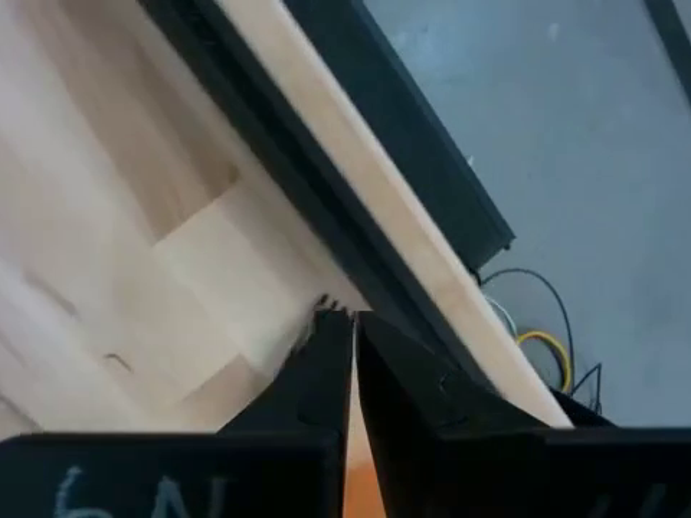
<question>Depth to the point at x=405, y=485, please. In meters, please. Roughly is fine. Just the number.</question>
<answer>0.07</answer>
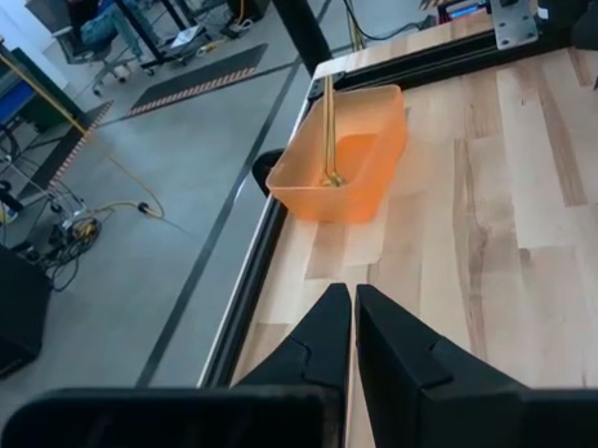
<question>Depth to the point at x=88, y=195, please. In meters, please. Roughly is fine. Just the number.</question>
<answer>3.13</answer>
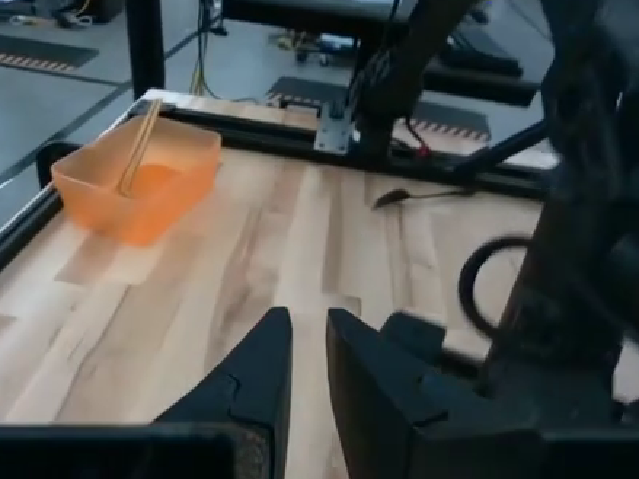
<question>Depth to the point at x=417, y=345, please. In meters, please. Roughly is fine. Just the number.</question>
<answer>0.30</answer>
